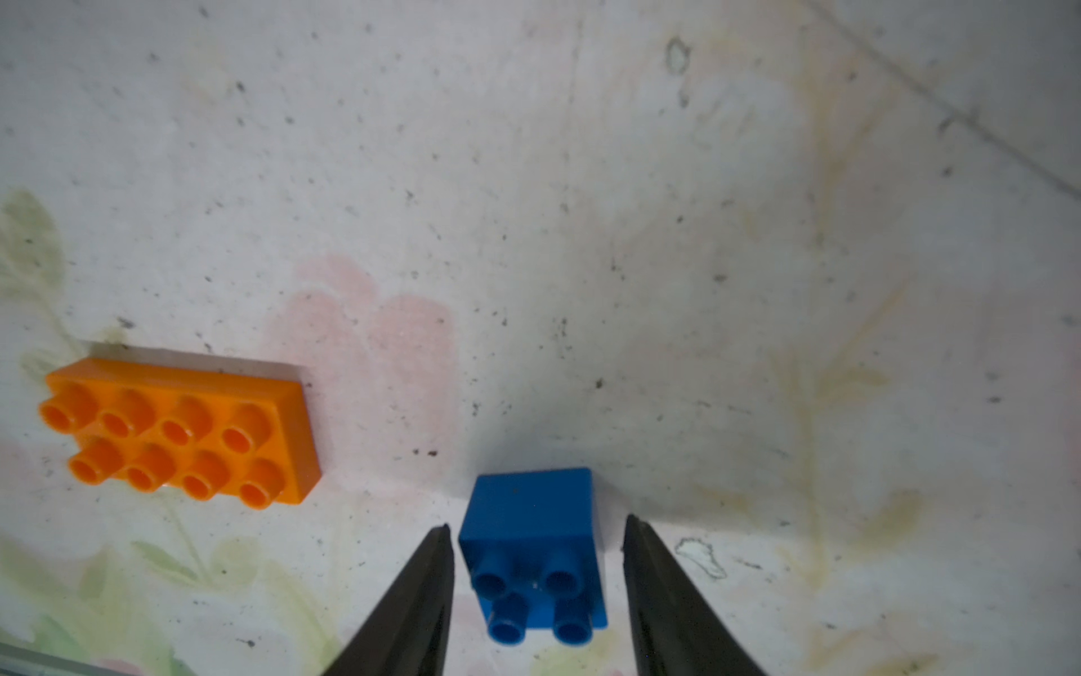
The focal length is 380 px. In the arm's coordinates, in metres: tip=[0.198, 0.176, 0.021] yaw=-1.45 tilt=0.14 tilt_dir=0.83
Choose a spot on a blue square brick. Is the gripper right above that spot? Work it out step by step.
Blue square brick: pixel (532, 550)
Where the gripper would land: (537, 546)
Gap right in the picture ≈ 0.000 m
Gap up in the picture ≈ 0.009 m
Picture right, in the arm's axes = (cos(yaw), sin(yaw)) = (cos(-1.45), sin(-1.45)) = (0.121, -0.993)
Picture up, in the arm's axes = (-sin(yaw), cos(yaw)) = (0.993, 0.121)
Move = gap right × picture right + gap up × picture up = 0.000 × (0.121, -0.993) + 0.009 × (0.993, 0.121) = (0.009, 0.001) m
Goal = tip + move = (0.198, 0.176) + (0.009, 0.001) = (0.207, 0.177) m
Length of the move = √(0.009² + 0.001²) = 0.009 m
Lined up (within 0.02 m)? 0.009 < 0.02, so yes
